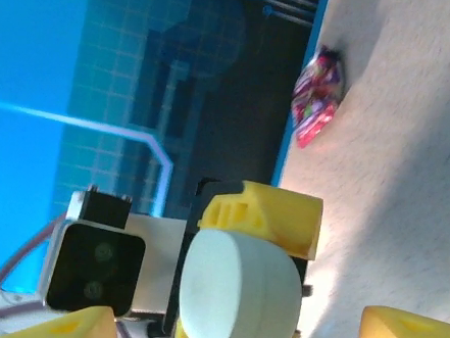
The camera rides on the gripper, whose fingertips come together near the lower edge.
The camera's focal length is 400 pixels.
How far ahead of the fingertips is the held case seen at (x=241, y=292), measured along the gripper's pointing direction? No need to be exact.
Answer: The held case: 0.02 m.
